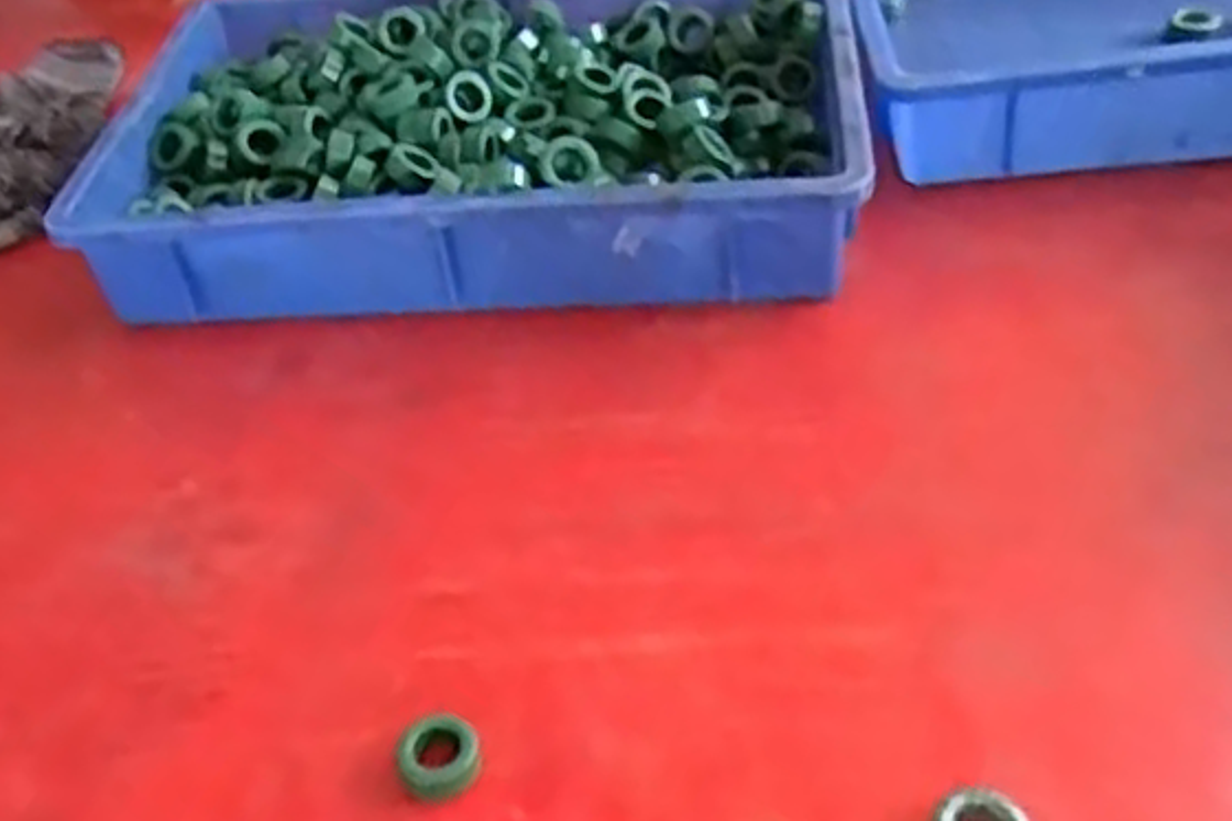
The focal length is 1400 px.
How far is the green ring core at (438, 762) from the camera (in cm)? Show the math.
Endpoints: (438, 713), (437, 801)
Real span ≈ 3.3 cm
Span in pixels = √((438 − 437)² + (801 − 713)²) = 88 px
Depth = focal length × real span ÷ span in pixels = 1400 × 3.3 ÷ 88 = 52.5 cm
